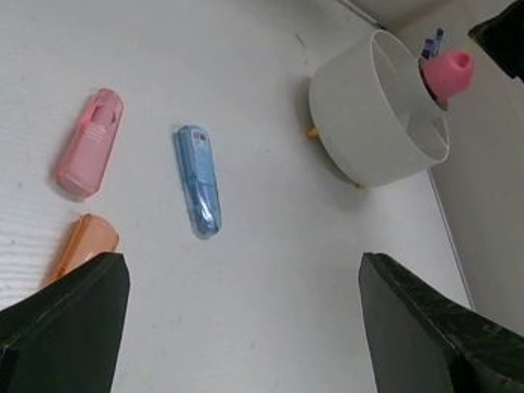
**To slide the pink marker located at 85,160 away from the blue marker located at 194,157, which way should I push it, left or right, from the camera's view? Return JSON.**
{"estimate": "left"}

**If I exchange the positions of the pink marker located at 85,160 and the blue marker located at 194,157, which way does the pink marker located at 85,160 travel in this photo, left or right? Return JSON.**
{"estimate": "right"}

